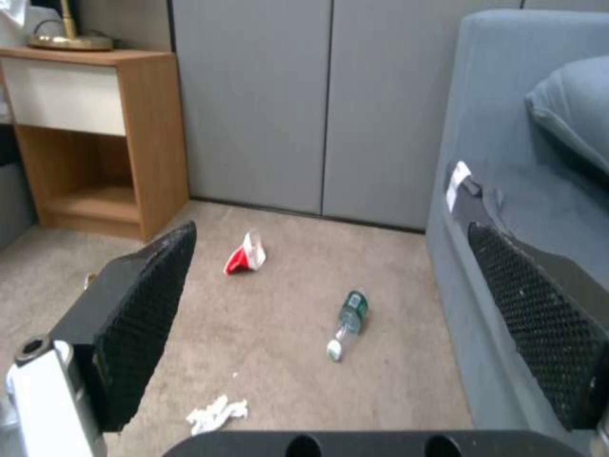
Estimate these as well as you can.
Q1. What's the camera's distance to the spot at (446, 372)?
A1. 682mm

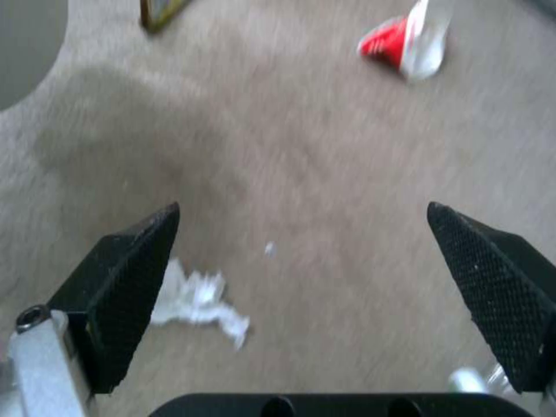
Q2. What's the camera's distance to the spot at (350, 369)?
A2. 278mm

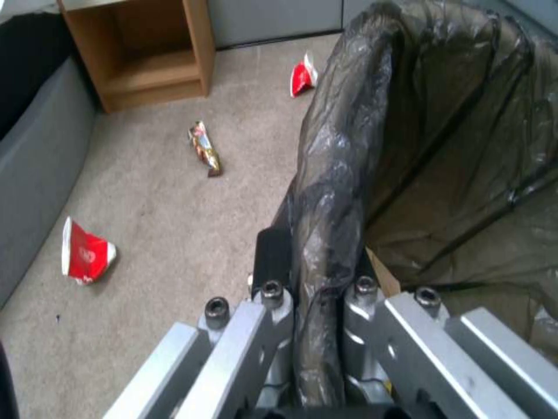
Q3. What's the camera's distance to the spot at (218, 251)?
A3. 679mm

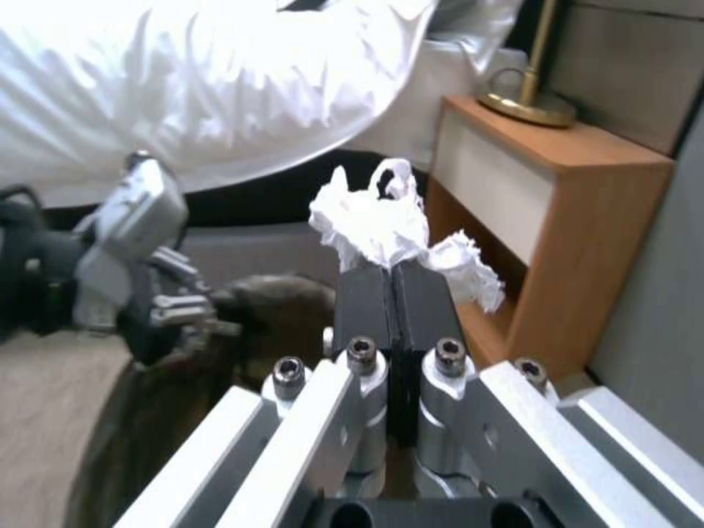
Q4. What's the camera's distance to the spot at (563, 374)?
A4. 855mm

